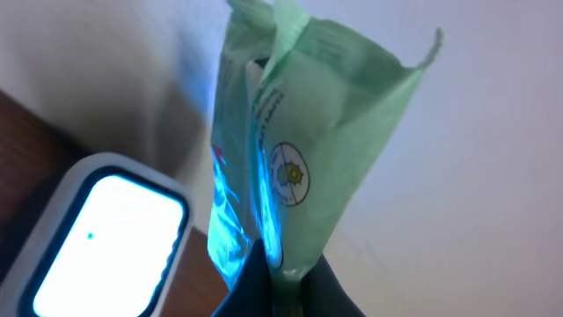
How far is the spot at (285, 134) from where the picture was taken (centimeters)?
Roughly 7.5 cm.
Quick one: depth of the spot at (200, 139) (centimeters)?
Maybe 22.6 cm.
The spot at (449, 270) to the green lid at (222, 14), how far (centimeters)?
I can't find the green lid in this picture.
